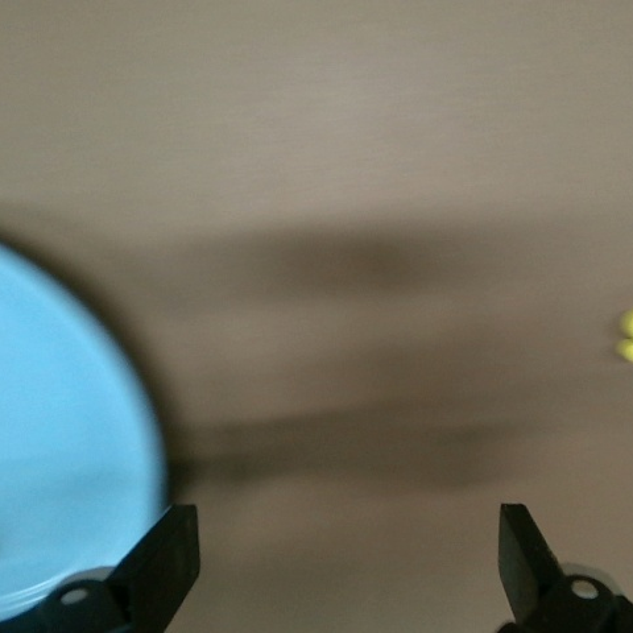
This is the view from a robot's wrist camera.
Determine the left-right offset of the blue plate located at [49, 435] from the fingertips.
13.1 cm left

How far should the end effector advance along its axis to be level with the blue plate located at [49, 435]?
5.1 cm

